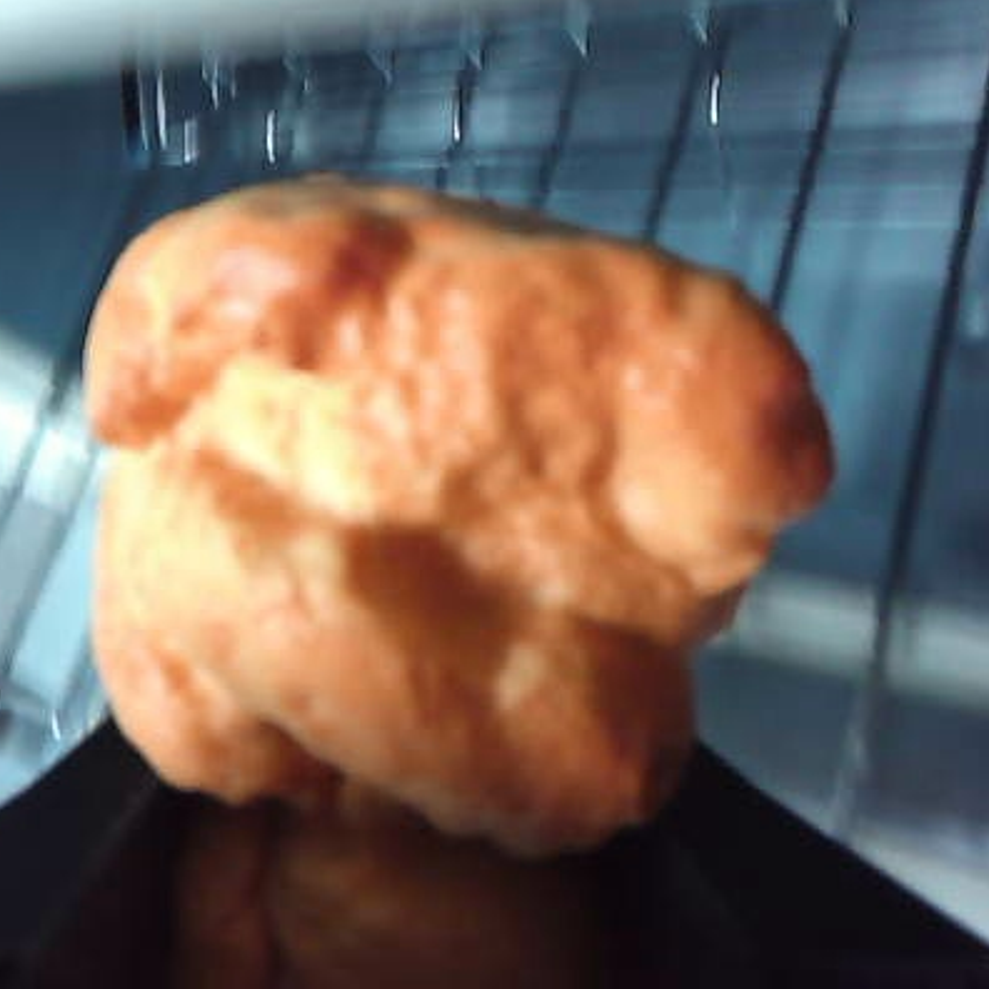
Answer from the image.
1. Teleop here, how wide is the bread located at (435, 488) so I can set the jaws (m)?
approx. 0.046 m
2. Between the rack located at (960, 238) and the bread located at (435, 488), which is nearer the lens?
the bread
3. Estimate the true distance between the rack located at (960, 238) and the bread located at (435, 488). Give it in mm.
approx. 171 mm
